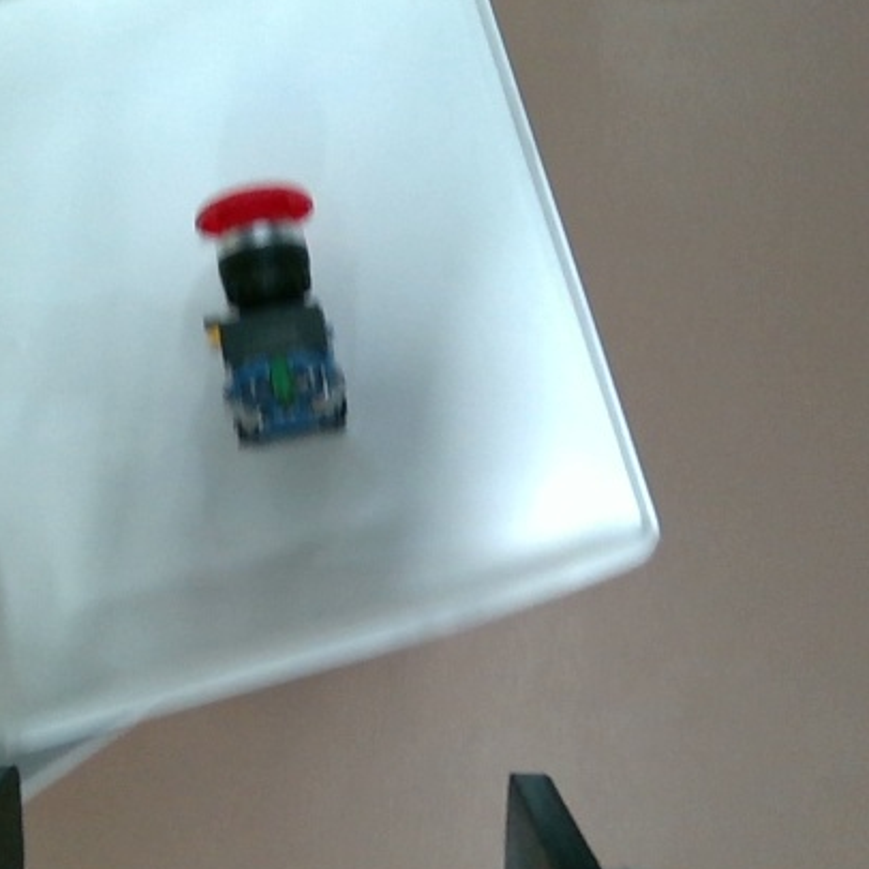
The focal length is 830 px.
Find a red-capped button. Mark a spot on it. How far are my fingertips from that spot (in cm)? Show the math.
Where the fingertips would meet: at (271, 793), depth ≈ 16.4 cm
Red-capped button: at (251, 204), depth ≈ 25.8 cm
Ahead = object depth − fingertip depth = 25.8 − 16.4 = 9.4 cm
Right of the fingertips ≈ -1.3 cm
Down from the fingertips ≈ -14.9 cm
Distance = √(ahead² + right² + down²) = √(9.4² + (-1.3)² + (-14.9)²) = 17.7 cm
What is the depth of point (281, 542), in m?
0.278
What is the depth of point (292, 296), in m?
0.261
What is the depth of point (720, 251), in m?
0.400
